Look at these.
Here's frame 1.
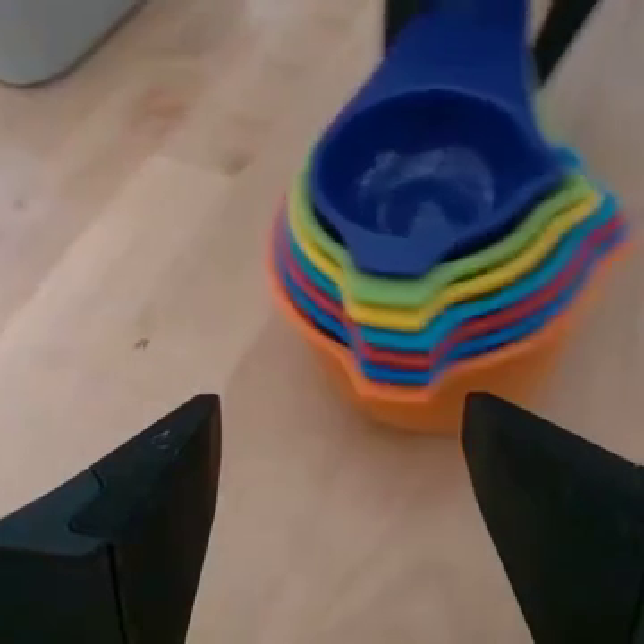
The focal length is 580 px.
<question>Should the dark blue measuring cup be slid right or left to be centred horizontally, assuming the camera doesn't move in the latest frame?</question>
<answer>left</answer>
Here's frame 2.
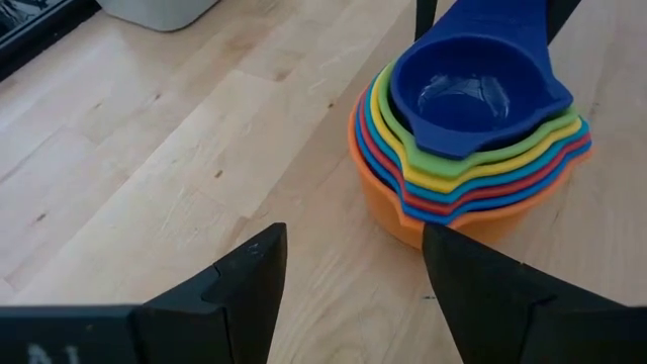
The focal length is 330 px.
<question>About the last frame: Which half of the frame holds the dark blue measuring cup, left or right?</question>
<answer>right</answer>
